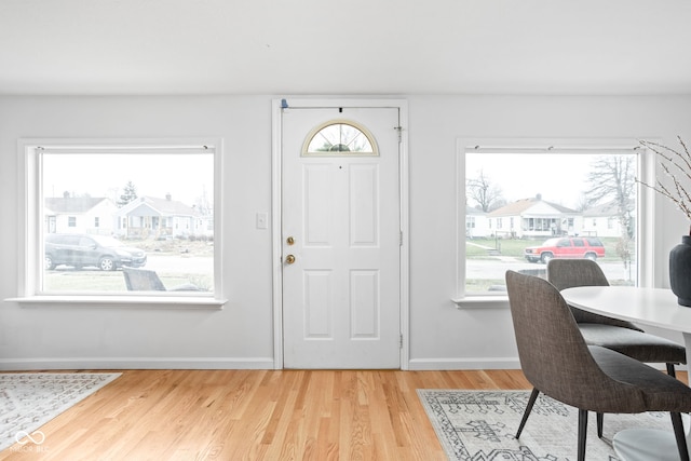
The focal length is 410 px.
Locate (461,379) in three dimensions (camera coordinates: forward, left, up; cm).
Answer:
(301, -86, -110)

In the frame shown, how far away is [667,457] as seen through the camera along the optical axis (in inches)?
72.4

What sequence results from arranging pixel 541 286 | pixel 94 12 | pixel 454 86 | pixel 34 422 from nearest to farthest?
pixel 541 286
pixel 94 12
pixel 34 422
pixel 454 86

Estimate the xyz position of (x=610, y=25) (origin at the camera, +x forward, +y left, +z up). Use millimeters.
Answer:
(2113, -1379, 1067)

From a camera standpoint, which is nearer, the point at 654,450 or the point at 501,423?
the point at 654,450

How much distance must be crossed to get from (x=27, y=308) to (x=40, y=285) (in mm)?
207

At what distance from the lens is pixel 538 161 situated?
3348 millimetres

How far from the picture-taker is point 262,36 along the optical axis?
7.38 feet

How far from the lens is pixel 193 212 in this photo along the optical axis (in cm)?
340

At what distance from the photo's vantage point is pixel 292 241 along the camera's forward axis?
3.24 meters

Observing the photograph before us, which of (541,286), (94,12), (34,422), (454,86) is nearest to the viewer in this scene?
(541,286)

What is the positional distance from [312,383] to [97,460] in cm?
136

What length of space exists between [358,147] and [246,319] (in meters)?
1.64

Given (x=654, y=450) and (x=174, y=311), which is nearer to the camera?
(x=654, y=450)

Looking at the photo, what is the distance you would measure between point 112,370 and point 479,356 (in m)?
2.91

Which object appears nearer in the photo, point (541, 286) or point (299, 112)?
point (541, 286)

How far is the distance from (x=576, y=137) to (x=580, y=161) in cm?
22

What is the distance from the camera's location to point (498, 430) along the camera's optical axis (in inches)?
88.4

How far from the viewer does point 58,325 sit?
10.7 ft

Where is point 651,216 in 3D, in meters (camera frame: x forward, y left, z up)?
(3.23, -2.44, 0.11)

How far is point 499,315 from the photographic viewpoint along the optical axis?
10.6 ft

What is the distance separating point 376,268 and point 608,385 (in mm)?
1870

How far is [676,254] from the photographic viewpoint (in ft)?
5.97
